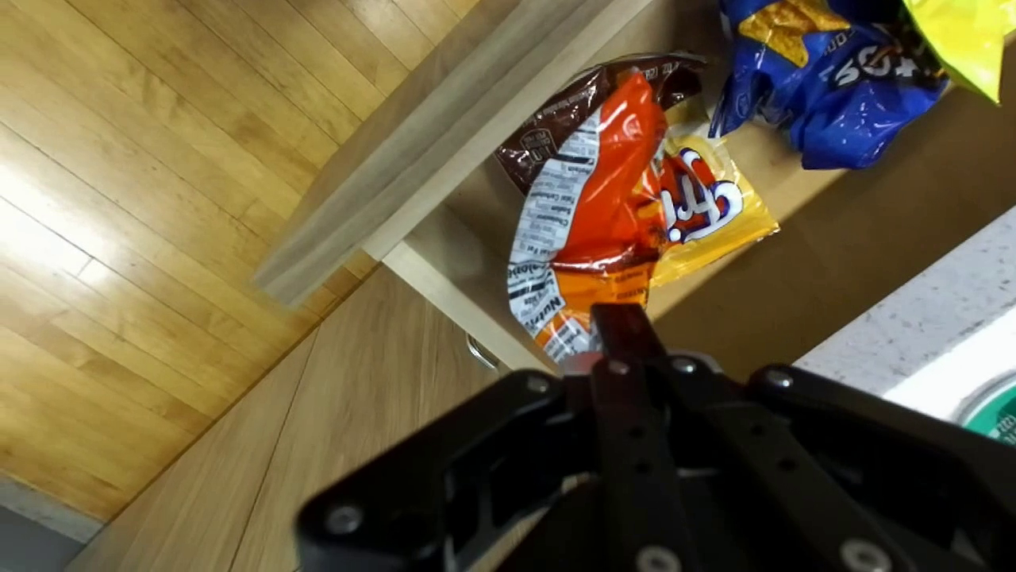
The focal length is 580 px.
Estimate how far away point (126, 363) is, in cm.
113.1
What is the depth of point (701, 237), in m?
0.30
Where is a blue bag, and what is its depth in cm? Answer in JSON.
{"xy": [841, 88], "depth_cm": 26.0}
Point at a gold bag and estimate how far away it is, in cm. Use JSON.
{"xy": [702, 198], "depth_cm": 29.1}
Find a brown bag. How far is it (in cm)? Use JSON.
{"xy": [548, 134], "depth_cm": 28.5}
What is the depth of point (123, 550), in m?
0.96
